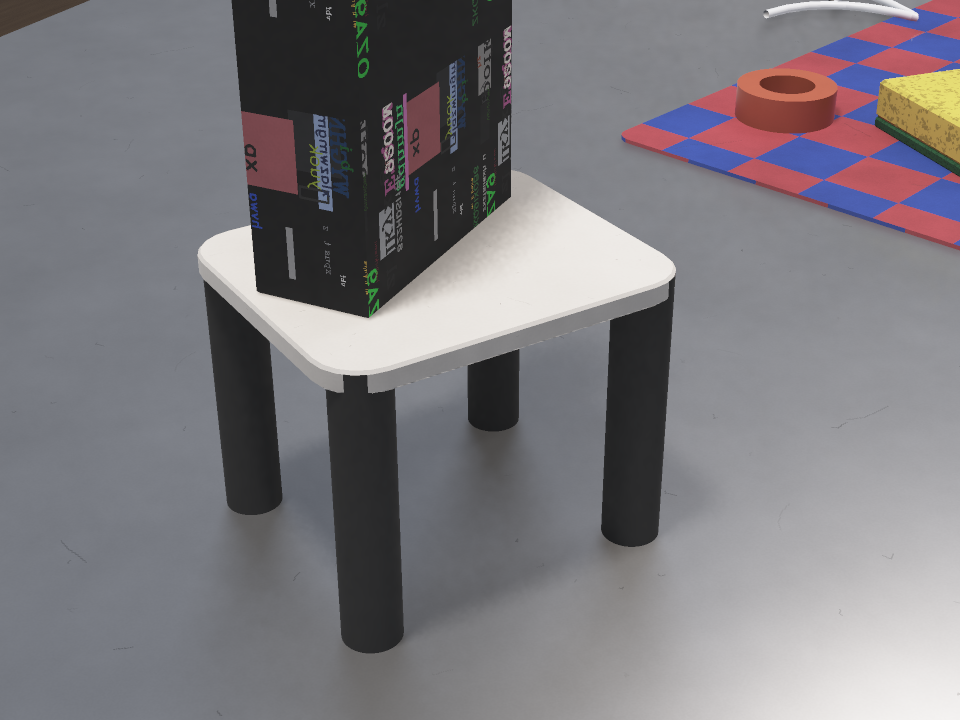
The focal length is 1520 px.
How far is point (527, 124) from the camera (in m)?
0.880
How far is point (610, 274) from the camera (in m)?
0.481
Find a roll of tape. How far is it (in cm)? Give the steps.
Position in the image: (786, 100)
Edges: (736, 96), (835, 105)
Apparent size = sqrt((835 - 736)^2 + (105 - 96)^2) = 99 px
Actual size: about 5.6 cm
Distance from the camera = focal length * actual size / apparent size = 1520 * 5.6 / 99 = 86.0 cm
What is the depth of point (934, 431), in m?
0.590
